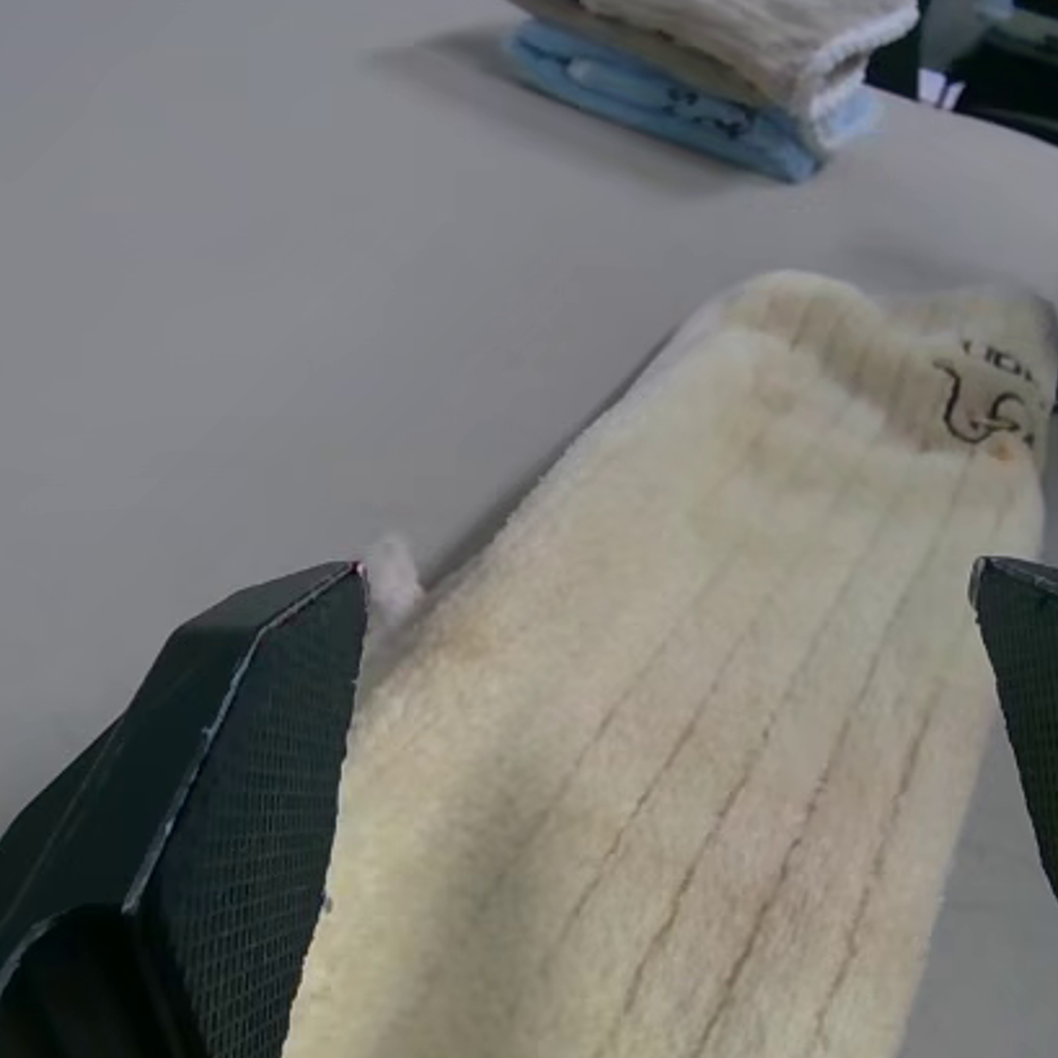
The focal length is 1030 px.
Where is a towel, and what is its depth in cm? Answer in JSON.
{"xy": [668, 754], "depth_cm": 17.4}
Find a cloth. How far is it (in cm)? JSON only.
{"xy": [616, 86], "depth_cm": 48.0}
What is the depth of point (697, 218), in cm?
42.1
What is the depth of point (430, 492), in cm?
23.7
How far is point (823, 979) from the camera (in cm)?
15.4
